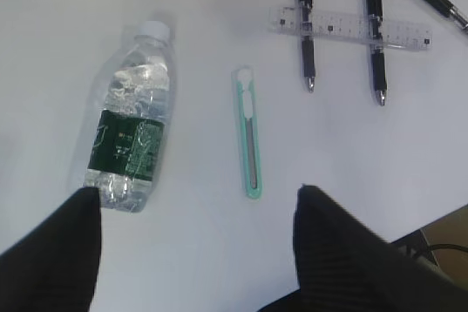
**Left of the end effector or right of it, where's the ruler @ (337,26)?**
right

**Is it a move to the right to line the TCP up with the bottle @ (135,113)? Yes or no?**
no

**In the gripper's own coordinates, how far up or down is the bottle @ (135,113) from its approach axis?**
down by 7.1 centimeters

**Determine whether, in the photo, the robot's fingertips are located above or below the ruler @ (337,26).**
below

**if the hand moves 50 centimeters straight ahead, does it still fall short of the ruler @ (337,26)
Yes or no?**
no

